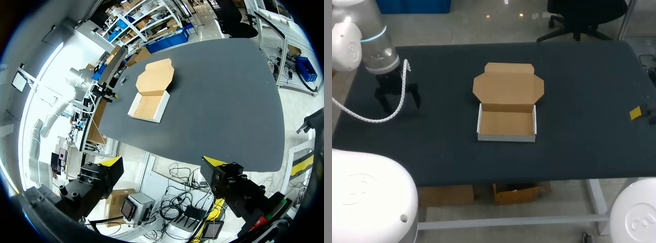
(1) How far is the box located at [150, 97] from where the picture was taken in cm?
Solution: 55.6 centimeters
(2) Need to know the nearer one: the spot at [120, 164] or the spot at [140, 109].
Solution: The spot at [120, 164]
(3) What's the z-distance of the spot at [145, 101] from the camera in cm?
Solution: 57.0 centimeters
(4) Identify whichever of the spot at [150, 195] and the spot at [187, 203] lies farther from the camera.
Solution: The spot at [150, 195]
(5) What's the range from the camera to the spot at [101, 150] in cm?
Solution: 177.3 centimeters
